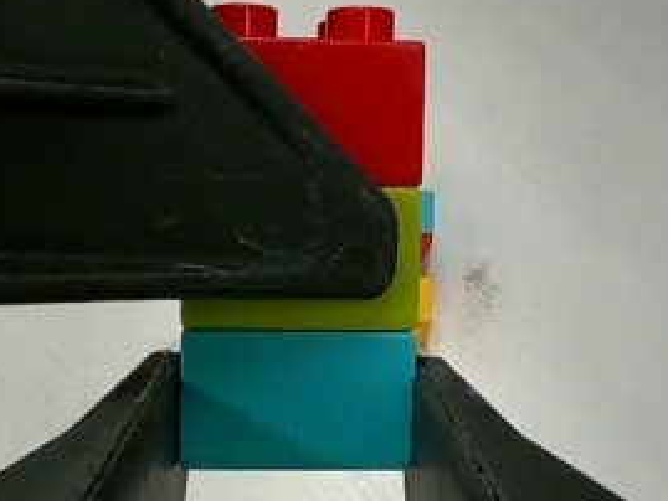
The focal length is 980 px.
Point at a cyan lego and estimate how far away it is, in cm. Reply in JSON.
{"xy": [271, 398], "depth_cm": 12.8}
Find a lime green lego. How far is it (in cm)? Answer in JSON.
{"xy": [393, 311], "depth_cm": 12.8}
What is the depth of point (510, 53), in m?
0.462
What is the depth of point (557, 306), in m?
0.407
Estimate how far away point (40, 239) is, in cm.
11.3
